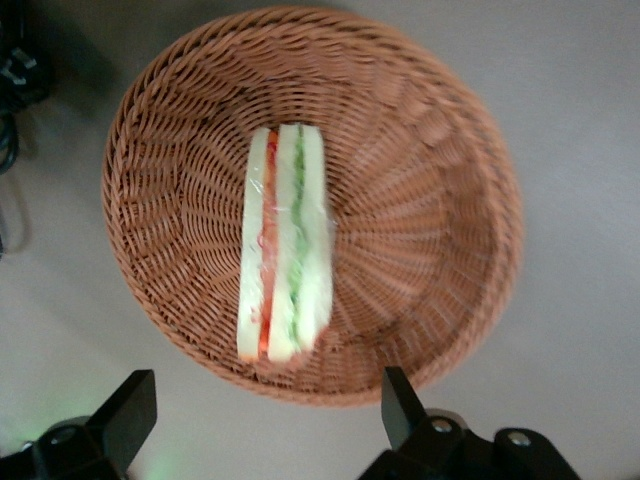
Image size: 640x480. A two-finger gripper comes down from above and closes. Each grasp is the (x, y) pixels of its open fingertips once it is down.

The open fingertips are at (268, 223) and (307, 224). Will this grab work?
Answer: No

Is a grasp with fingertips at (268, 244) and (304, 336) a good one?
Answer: No

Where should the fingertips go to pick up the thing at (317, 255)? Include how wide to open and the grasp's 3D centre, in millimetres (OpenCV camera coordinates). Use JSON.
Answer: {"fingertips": [[235, 293], [341, 292]], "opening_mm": 63, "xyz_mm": [-21, 28, 226]}

